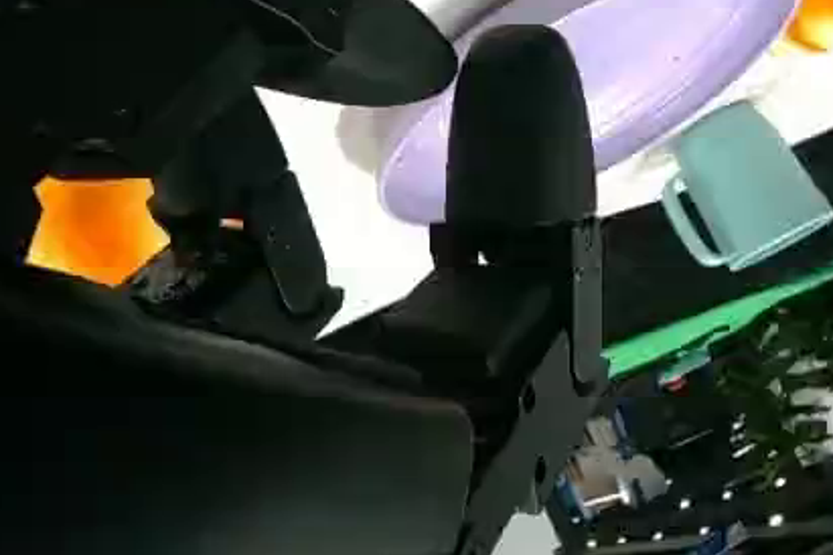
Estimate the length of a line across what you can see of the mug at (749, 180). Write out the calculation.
Actual size ≈ 9.3 cm
Opposite edges: (677, 232), (791, 151)
Size in the image = √((791 - 677)² + (232 - 151)²) = 140 px
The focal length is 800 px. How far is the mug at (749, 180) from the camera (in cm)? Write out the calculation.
Depth = focal length × actual size / size in the image = 800 × 9.3 / 140 = 53.1 cm
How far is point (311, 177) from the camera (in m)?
0.338
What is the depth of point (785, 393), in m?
3.911
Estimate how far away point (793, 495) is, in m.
4.204
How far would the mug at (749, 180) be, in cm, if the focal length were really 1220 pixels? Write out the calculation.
Depth = focal length × actual size / size in the image = 1220 × 9.3 / 140 = 81.0 cm
